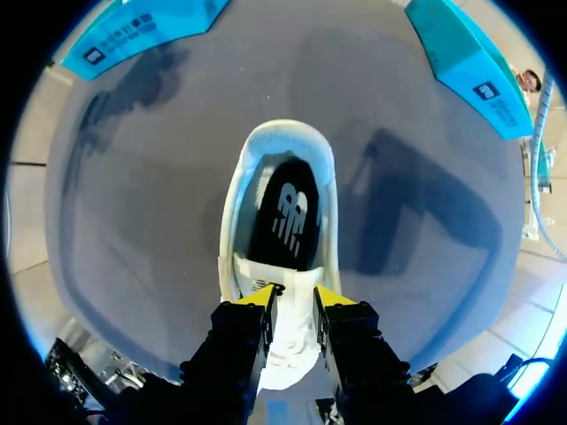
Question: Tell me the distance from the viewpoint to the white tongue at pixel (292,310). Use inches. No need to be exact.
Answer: I'd estimate 4 in.

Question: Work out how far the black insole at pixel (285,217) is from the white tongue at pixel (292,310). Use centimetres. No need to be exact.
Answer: I'd say 8 cm.

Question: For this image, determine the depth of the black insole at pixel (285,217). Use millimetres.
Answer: 155 mm from the camera.

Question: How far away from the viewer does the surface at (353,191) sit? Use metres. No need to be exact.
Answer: Around 0.20 m.

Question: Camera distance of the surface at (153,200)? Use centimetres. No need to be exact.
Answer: It's 18 cm away.

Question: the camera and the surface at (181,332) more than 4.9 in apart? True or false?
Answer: true

